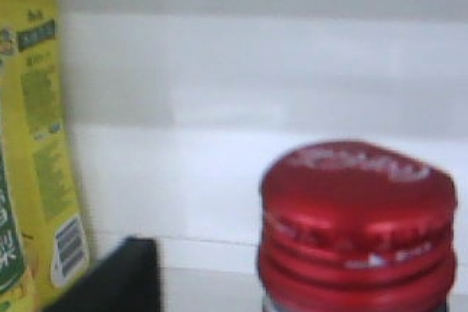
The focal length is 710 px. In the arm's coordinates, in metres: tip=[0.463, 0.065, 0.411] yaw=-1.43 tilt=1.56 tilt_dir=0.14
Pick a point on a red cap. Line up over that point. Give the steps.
Red cap: pixel (358, 211)
Going straight down, the gripper lands at: (327, 289)
Offset right in the picture ~ 0.003 m
Offset up in the picture ~ -0.026 m (measured parallel to the ground, though from here the point appears above the landing spot)
Picture right, in the arm's axes = (cos(yaw), sin(yaw)) = (cos(-1.43), sin(-1.43)) = (0.140, -0.990)
Picture up, in the arm's axes = (-sin(yaw), cos(yaw)) = (0.990, 0.140)
Move = offset right * picture right + offset up * picture up = 0.003 * (0.140, -0.990) + (-0.026) * (0.990, 0.140) = (-0.025, -0.007) m
Goal = tip + move = (0.463, 0.065) + (-0.025, -0.007) = (0.438, 0.058) m
Distance to move = sqrt((-0.025)**2 + (-0.007)**2) = 0.026 m
Lined up before moving (within 0.02 m)? 0.026 >= 0.02, so no
